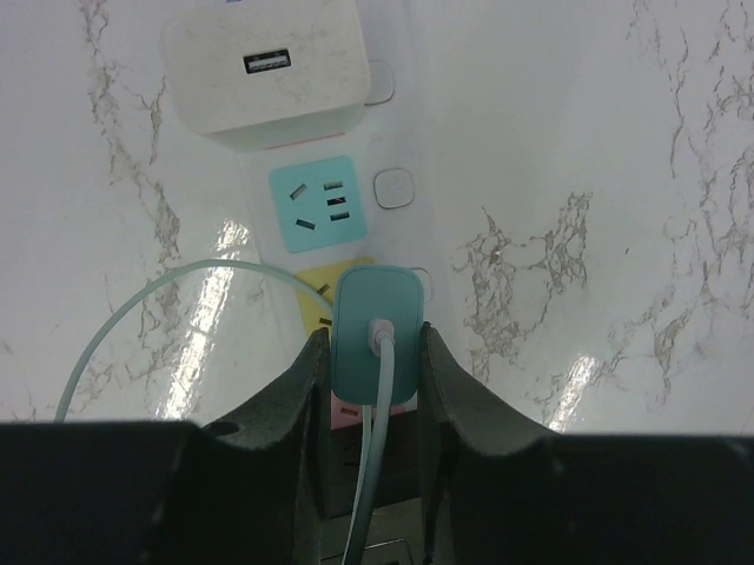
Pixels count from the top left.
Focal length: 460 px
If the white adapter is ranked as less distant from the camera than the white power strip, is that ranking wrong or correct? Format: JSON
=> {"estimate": "correct"}
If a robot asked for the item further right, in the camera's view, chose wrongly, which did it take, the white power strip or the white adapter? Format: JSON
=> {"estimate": "the white adapter"}
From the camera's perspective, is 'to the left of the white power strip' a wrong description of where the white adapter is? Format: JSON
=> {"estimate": "no"}
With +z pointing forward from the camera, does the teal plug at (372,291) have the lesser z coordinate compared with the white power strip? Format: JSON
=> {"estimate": "yes"}
